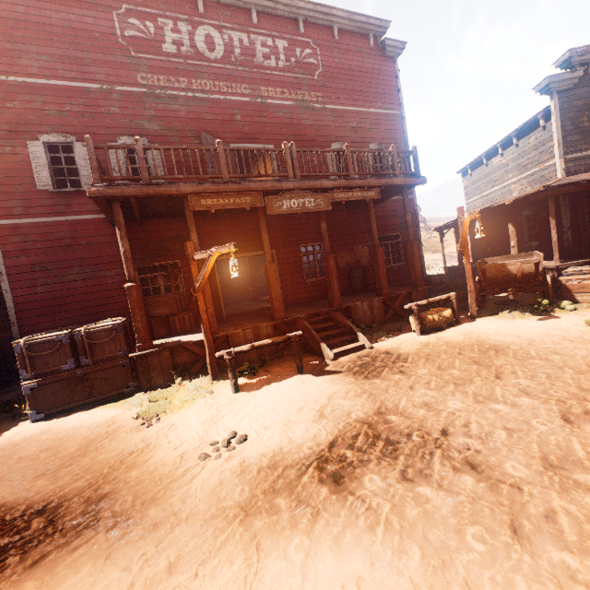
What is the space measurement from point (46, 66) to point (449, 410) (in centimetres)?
1346

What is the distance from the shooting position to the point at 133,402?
6449 millimetres

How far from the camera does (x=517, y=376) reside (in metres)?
4.82

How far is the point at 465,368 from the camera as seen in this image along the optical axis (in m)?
5.48

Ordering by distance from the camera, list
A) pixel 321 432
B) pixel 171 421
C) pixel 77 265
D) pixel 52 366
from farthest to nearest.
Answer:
pixel 77 265 > pixel 52 366 > pixel 171 421 > pixel 321 432

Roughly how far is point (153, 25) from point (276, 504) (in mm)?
13871

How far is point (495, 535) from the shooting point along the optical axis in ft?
7.50

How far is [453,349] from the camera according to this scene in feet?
21.6

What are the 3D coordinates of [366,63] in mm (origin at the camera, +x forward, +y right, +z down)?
(13414, 3249, -10543)

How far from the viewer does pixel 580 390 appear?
4.11 metres

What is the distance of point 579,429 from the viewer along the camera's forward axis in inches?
131

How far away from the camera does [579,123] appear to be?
1173 centimetres

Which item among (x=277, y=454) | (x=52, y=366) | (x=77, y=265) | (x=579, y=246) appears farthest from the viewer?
(x=579, y=246)

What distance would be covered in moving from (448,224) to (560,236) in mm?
6199

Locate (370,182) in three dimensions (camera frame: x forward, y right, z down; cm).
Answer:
(942, 240, -358)

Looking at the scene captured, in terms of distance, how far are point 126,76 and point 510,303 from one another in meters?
14.8

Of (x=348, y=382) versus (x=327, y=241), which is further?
(x=327, y=241)

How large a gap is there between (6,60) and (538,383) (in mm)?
14831

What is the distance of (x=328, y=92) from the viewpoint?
1262 cm

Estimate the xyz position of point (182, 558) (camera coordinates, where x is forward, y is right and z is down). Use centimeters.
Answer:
(254, -97, 227)

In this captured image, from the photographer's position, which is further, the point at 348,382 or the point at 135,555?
the point at 348,382

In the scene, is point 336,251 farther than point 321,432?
Yes

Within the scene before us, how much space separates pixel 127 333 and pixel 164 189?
12.9 feet
